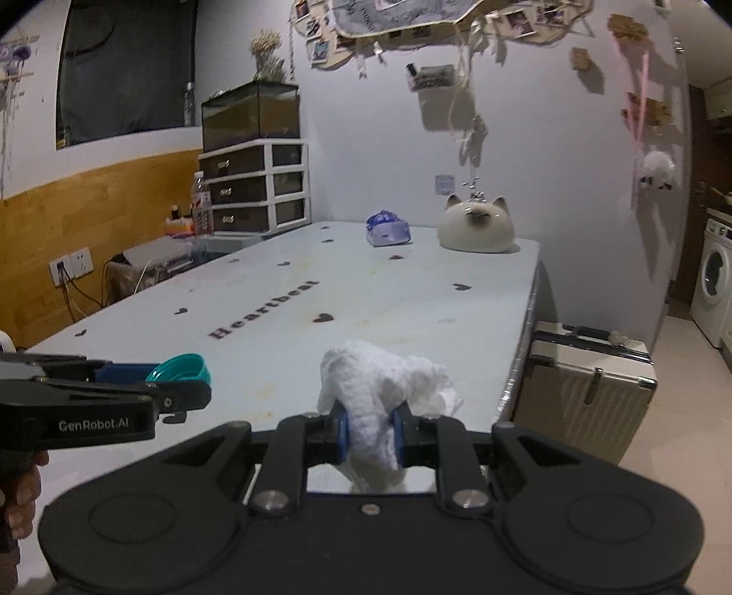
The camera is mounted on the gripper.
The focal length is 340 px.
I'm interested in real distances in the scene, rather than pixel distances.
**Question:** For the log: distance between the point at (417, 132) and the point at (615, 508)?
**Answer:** 981mm

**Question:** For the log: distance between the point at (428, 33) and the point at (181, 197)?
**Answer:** 1108mm

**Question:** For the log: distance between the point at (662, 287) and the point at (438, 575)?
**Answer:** 990mm

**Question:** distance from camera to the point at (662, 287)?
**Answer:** 660mm

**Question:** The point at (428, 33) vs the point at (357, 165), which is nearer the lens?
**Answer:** the point at (428, 33)

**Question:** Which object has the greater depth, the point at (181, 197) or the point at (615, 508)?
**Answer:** the point at (181, 197)

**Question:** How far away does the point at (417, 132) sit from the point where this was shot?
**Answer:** 849mm

